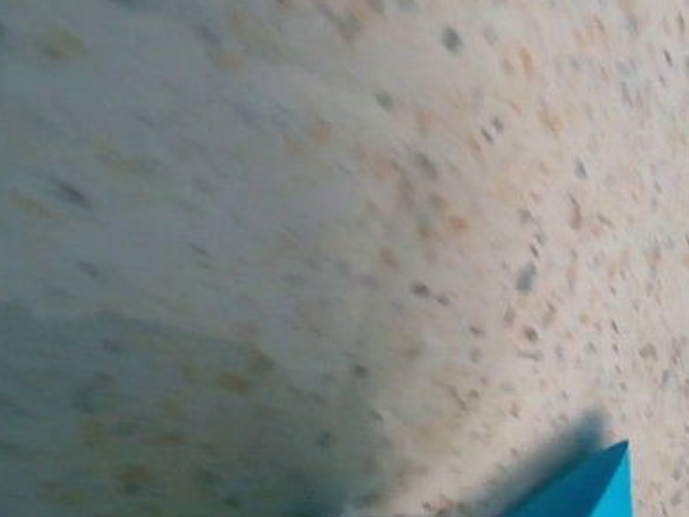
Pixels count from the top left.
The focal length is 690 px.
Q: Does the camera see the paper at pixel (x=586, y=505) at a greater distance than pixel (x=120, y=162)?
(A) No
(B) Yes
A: (B) Yes
